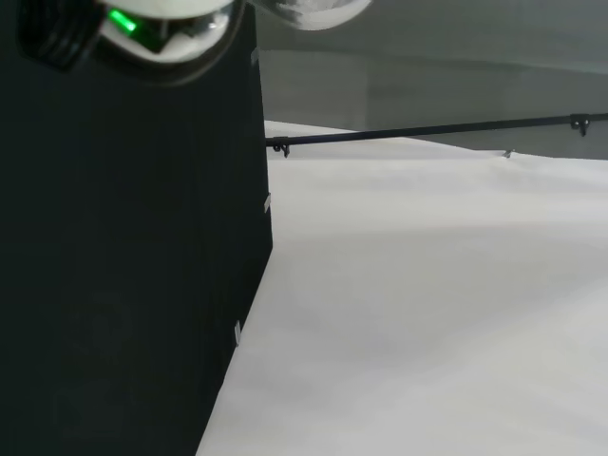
Could you figure out which of the surface at (513, 338) and the surface at (551, 72) is farther away?
surface at (551, 72)
Is the surface at (476, 164) further away from the camera than the surface at (182, 174)? Yes or no?
yes
Estimate the camera's range to the surface at (381, 213). Answer in cm. Round it.
124
The surface at (505, 425) vs the surface at (582, 260), which is nearer the lens?
surface at (505, 425)
Please estimate how far the surface at (505, 425) lies from the surface at (551, 72). Answer in cm. Round it.
80
need distance the surface at (476, 164) to the surface at (381, 213)
Answer in cm. Round it.
30
